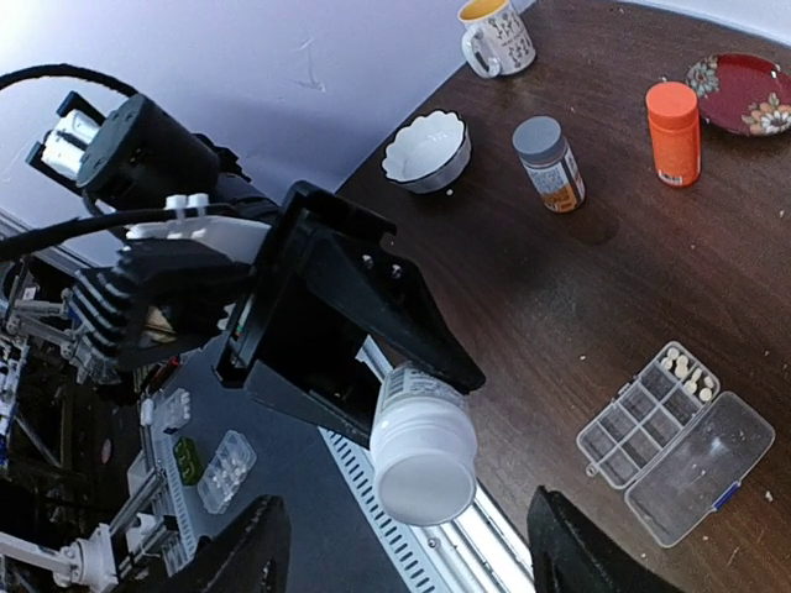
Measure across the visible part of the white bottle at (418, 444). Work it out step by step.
Real span ≈ 3.2 cm
Edge pixels: (370, 444), (476, 444)
Span in pixels = 476 − 370 = 106 px
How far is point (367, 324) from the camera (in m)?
0.148
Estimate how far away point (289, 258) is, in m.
0.160
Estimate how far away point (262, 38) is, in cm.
56.1
